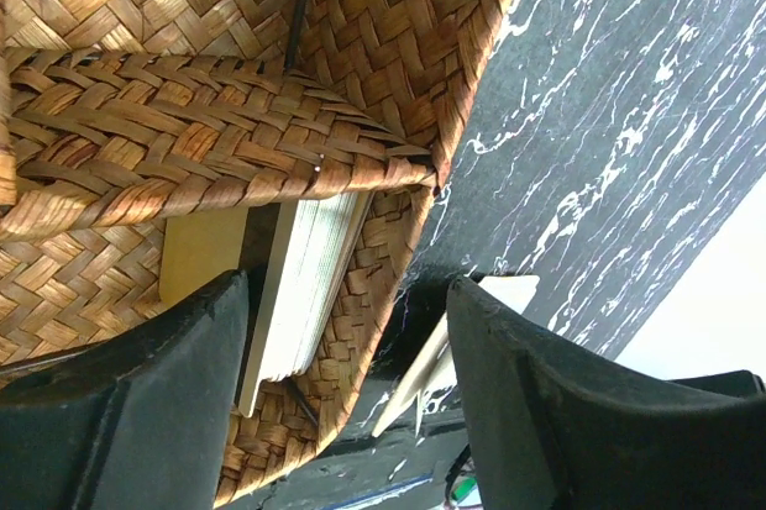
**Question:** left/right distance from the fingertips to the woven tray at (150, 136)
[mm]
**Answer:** Left by 40 millimeters.

